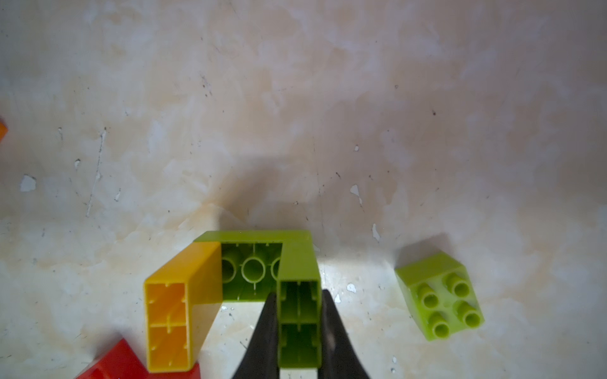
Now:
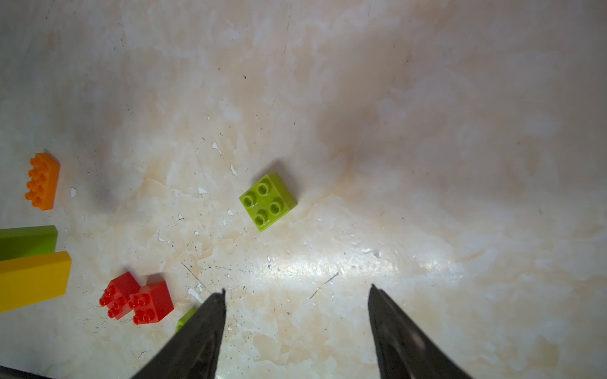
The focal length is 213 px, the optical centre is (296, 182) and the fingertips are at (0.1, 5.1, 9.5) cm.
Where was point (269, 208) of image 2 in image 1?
[464, 316]
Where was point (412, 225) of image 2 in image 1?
out of view
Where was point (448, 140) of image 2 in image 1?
out of view
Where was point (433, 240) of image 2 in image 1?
out of view
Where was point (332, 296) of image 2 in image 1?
out of view
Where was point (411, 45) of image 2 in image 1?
out of view
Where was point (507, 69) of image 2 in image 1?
out of view
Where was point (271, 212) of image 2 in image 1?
[466, 322]
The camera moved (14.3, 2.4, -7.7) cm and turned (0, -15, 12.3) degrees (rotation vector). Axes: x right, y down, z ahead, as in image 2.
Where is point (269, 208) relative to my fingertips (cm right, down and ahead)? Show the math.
Same point in image 1: (464, 316)
Lens distortion: small
With the camera's turn undone = (464, 316) rotated by (0, 15, -12.3) degrees = (620, 302)
Parallax in x = 620 − 269 = 351 px
Pixels from centre = 620 − 296 = 324 px
Depth = (focal length × move right − pixels from centre × move ahead) / parallax = (213 × 14.3 − 324 × (-7.7)) / 351 = (3045.9 − (-2494.8)) / 351 = 5540.7 / 351 = 15.8 cm
Right of the camera = (x − centre x) × depth / focal length = (269 − 296) × 15.8 / 213 = -2.0 cm
Down from the camera = (y − centre y) × depth / focal length = (208 − 182) × 15.8 / 213 = 1.9 cm
Offset = (right, down, depth) − fingertips = (-2.0, 1.9, 15.8) − (0.1, 5.1, 9.5) = (-2.1, -3.2, 6.3) cm
Between the fingers? no
